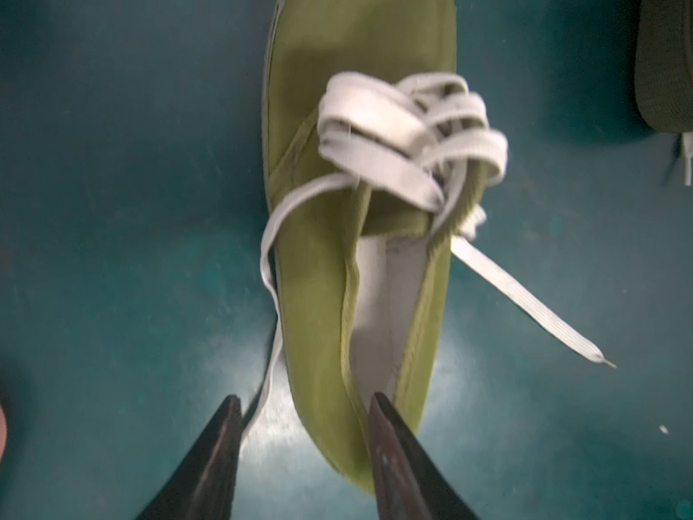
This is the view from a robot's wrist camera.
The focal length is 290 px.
Q: in the gripper frame, how should the end effector translate to align with the green shoe at [338, 258] in inches? Tell me briefly.
Jog 0.6 inches to the right and 1.2 inches up.

What's the depth to the green shoe at [338, 258] in inches? Tell me briefly.
Estimated at 4.8 inches.

